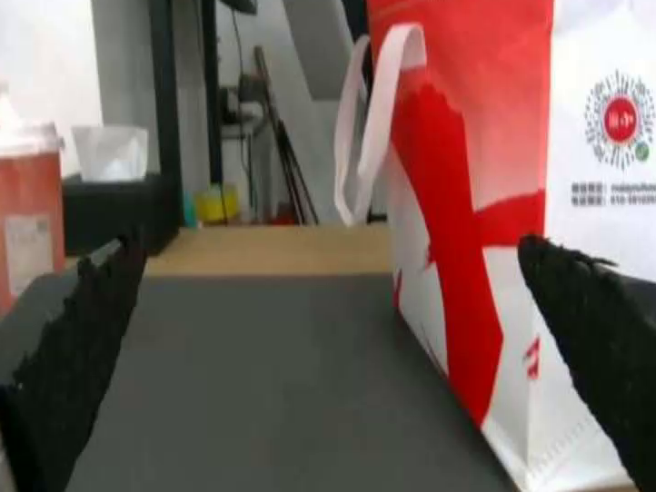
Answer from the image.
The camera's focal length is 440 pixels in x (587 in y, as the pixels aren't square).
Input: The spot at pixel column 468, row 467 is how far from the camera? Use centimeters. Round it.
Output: 35 centimeters
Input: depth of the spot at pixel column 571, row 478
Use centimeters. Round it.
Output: 32 centimeters
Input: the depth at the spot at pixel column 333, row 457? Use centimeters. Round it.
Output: 36 centimeters
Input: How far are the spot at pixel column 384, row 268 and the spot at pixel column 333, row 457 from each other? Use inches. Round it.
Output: 14 inches
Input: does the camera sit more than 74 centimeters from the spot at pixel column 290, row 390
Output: no
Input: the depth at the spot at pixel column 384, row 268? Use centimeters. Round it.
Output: 69 centimeters
